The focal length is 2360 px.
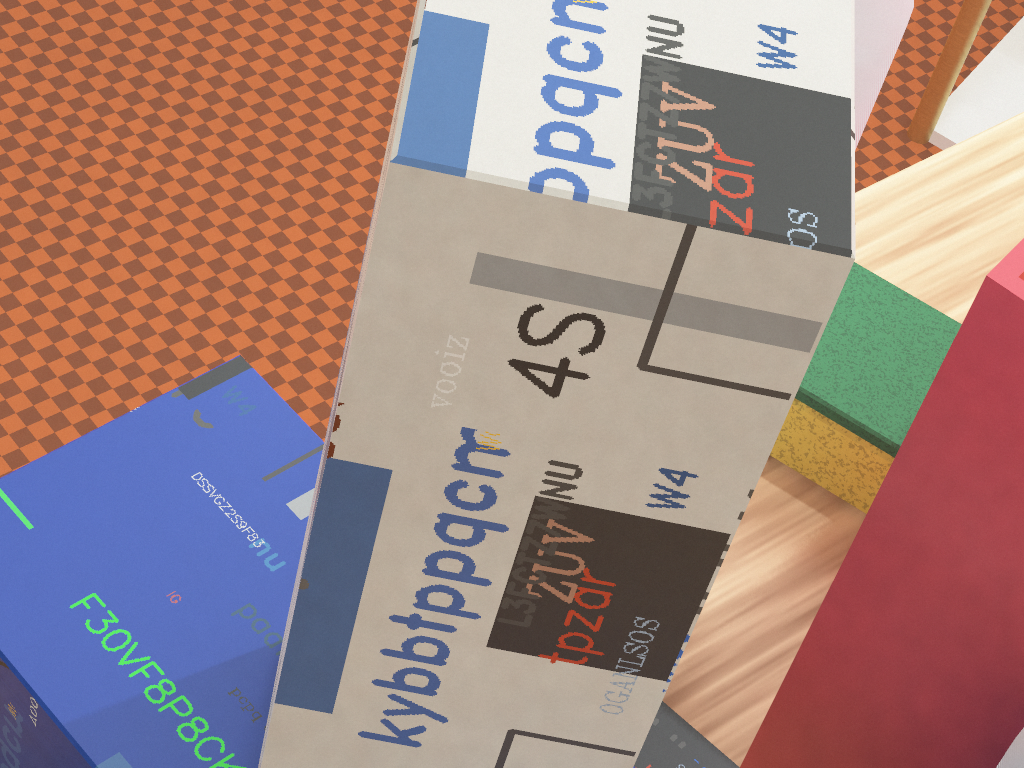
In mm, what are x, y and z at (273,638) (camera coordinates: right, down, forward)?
(-53, 56, 524)

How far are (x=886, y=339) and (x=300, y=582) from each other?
418mm

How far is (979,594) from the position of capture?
1.938ft

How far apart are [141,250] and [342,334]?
0.17 meters

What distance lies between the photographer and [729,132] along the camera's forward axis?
0.34 metres

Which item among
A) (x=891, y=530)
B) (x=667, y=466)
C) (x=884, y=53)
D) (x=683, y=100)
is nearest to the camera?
(x=683, y=100)

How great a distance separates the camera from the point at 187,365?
1.73 meters

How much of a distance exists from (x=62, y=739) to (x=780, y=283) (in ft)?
0.77

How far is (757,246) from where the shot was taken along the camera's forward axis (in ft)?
1.07

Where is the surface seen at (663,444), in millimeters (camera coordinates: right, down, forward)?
(23, 9, 358)

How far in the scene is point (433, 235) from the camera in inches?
12.98

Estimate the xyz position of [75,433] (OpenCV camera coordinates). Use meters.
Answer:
(-0.309, 0.035, 1.672)

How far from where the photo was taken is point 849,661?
63.6 centimetres

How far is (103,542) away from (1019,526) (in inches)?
8.56

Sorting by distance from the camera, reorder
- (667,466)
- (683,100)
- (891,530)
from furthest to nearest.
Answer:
(891,530) → (667,466) → (683,100)

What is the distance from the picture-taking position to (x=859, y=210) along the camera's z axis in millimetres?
870

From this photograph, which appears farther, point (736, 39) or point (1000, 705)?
point (1000, 705)

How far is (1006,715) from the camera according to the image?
60.8 centimetres

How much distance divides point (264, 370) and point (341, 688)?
4.391ft

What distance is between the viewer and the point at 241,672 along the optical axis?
51.7cm

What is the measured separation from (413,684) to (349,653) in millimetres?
13

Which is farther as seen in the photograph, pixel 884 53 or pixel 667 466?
pixel 884 53

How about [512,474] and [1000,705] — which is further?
[1000,705]
